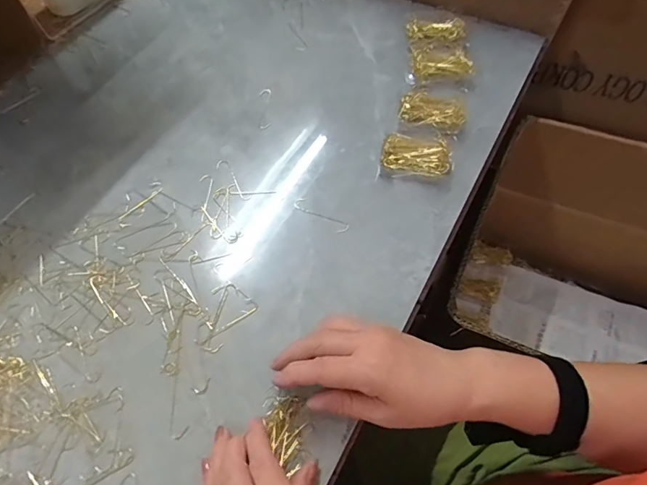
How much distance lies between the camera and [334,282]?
416 mm

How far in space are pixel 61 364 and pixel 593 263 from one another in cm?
82.5

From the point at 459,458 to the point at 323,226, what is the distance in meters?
0.29

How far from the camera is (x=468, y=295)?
2.658 ft

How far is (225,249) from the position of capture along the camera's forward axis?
1.427 ft

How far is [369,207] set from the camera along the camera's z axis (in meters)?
0.46

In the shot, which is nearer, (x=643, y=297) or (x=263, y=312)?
(x=263, y=312)

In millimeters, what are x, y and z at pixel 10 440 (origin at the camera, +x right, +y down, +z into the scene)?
(-261, 165, 346)

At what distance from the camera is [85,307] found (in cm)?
40.6

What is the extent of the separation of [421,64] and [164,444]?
0.50 m

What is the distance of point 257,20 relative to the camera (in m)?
0.63

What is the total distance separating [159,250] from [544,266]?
0.72 meters

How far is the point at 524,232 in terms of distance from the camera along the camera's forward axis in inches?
32.25

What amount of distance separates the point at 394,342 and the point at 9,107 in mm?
570

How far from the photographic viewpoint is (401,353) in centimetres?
32.6

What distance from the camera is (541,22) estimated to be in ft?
1.97

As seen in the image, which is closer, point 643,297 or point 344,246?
point 344,246

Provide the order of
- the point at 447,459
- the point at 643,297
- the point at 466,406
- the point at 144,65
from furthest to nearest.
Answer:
the point at 643,297 > the point at 144,65 > the point at 447,459 > the point at 466,406

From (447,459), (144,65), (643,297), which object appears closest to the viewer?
(447,459)

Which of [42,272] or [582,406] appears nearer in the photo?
[582,406]

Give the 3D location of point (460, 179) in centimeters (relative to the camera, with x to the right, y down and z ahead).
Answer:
(14.4, -6.6, 47.6)

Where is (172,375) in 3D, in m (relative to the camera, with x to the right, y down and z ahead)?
(-0.132, 0.116, 0.371)

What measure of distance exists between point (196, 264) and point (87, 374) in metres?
0.14
